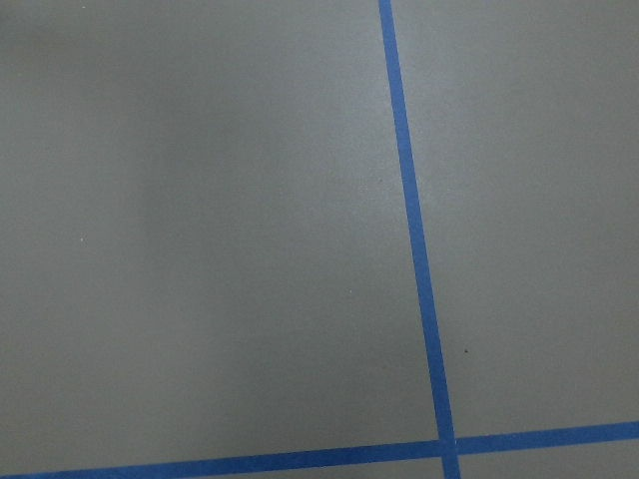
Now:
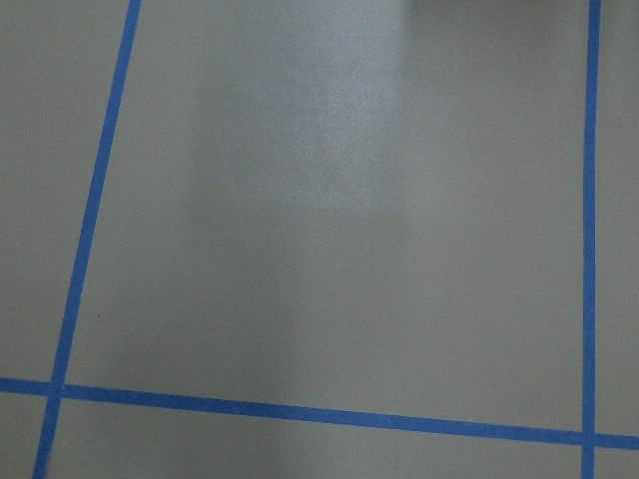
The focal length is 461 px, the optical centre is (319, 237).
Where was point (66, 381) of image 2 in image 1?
[456, 434]
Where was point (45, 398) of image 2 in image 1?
[439, 459]
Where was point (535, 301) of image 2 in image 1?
out of view
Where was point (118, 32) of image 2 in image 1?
[382, 57]
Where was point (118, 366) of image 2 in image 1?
[509, 405]
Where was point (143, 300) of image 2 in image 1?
[510, 324]
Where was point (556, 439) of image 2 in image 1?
out of view
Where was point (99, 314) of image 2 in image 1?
[466, 350]
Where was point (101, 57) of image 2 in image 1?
[373, 85]
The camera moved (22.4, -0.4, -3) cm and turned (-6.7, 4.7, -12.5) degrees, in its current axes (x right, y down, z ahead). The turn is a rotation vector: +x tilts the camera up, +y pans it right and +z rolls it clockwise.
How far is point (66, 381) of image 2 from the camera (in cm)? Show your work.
In image 1: (456, 434)
Lens distortion: small
Without the rotation = (456, 434) rotated by (6.7, -4.7, 12.5) degrees = (374, 390)
Parallax in x = 374 - 66 = 308 px
Pixels from centre = 374 - 319 = 55 px
Depth = (focal length × move right - pixels from centre × move ahead) / parallax = (461 × 22.4 - 55 × (-3)) / 308 = (10326.4 - (-165)) / 308 = 10491.4 / 308 = 34.1 cm
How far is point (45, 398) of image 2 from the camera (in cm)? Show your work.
In image 1: (439, 459)
Lens distortion: small
Without the rotation = (439, 459) rotated by (6.7, -4.7, 12.5) degrees = (353, 409)
Parallax in x = 353 - 45 = 308 px
Pixels from centre = 353 - 319 = 34 px
Depth = (focal length × move right - pixels from centre × move ahead) / parallax = (461 × 22.4 - 34 × (-3)) / 308 = (10326.4 - (-102)) / 308 = 10428.4 / 308 = 33.9 cm
